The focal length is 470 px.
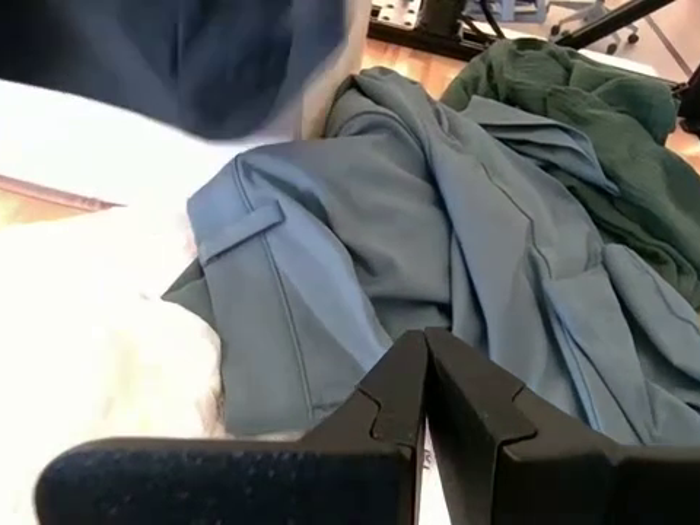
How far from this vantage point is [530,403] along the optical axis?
67 mm

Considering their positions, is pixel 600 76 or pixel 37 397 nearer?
pixel 37 397

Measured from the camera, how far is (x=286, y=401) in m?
0.23

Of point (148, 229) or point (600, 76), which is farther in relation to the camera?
point (600, 76)

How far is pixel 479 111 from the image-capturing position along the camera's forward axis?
0.44m

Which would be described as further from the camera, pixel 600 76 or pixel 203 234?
pixel 600 76

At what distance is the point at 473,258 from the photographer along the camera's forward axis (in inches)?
11.11

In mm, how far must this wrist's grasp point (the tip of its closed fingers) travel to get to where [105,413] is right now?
133

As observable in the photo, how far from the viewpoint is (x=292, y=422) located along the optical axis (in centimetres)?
22.0

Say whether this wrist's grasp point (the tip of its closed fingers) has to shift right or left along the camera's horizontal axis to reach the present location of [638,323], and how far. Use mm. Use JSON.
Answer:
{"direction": "right", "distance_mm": 178}

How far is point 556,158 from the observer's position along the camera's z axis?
39.5 centimetres

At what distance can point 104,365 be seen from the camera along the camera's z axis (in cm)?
18.9

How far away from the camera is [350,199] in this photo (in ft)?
0.94

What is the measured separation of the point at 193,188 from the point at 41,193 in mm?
120

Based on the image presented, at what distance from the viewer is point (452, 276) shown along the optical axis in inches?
11.38

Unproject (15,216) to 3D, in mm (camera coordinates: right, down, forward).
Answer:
(-226, -31, 330)

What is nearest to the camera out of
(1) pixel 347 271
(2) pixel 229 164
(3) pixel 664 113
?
(1) pixel 347 271

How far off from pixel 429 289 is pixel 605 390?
0.380 feet

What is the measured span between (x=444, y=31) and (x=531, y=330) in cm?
50.0

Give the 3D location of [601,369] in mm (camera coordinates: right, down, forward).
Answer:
(146, 62, 265)

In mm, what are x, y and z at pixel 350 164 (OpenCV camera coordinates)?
(1, -60, 291)

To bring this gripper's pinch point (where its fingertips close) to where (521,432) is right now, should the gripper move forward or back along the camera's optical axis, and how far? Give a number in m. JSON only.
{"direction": "back", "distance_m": 0.050}

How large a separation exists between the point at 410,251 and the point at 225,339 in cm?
12.2

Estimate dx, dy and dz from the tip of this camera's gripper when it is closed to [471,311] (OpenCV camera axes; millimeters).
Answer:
(56, 9, 167)

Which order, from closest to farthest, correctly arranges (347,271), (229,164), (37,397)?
(37,397) → (347,271) → (229,164)

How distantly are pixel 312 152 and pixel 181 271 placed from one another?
102 millimetres

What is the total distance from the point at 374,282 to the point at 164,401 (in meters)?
0.13
